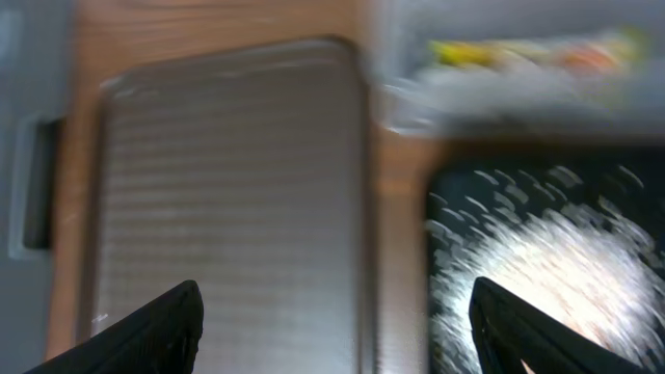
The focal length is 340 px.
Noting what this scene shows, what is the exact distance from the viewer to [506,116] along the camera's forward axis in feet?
0.807

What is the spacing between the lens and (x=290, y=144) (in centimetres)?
30.9

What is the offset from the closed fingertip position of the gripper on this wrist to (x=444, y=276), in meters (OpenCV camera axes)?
(0.089, 0.036, 0.165)

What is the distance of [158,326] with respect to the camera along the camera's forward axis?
0.238 feet

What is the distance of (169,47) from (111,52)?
0.265 feet

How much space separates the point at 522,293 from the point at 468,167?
3.90 inches

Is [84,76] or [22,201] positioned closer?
[22,201]

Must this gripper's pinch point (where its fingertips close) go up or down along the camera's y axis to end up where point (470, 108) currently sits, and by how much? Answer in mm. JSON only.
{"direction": "up", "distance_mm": 92}

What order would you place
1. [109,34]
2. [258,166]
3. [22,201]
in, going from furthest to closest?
[109,34], [22,201], [258,166]

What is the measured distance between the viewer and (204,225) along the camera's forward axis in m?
0.323

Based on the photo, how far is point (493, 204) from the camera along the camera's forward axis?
10.08 inches

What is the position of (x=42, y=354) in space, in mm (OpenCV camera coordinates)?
(-308, 182, 359)

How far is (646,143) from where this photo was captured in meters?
0.225

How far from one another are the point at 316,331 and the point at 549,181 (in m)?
0.217

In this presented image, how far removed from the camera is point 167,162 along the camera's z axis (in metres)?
0.343

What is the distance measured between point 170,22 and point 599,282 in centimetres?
45.2

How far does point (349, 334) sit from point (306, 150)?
0.161 meters

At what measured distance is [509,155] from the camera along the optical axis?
25.6cm

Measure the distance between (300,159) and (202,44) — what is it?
6.64 inches

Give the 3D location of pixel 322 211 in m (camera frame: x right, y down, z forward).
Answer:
(-0.006, 0.023, 0.293)

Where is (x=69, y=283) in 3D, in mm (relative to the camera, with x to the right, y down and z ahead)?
(-282, 106, 361)

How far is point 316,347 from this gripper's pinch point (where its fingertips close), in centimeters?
21.3

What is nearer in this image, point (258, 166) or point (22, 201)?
point (258, 166)

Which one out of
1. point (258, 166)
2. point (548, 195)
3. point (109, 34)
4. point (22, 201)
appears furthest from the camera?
point (109, 34)

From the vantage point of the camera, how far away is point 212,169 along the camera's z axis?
1.074 ft

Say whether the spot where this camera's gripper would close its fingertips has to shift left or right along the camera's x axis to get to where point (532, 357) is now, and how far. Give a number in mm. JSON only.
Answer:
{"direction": "right", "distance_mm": 41}
